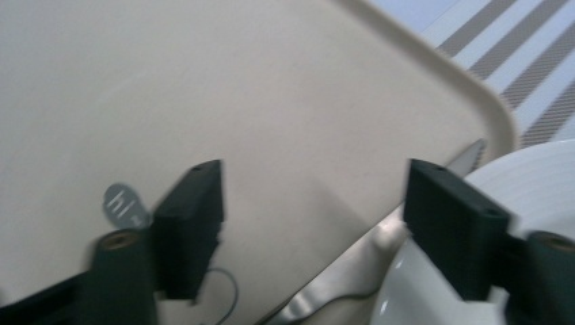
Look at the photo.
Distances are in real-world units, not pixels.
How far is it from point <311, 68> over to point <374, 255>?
4.3 inches
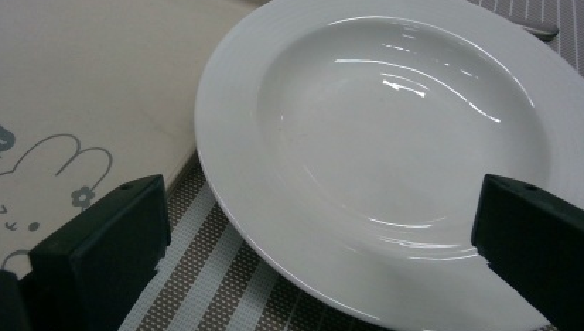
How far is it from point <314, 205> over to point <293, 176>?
0.8 inches
